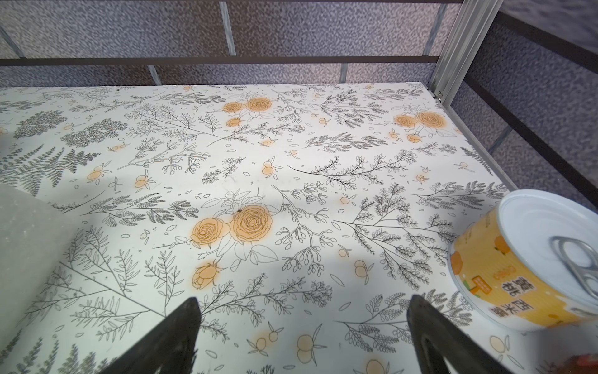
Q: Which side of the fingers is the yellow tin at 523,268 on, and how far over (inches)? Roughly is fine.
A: Around 5 inches to the right.
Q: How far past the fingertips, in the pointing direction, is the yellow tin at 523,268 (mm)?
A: I'd say 30 millimeters.
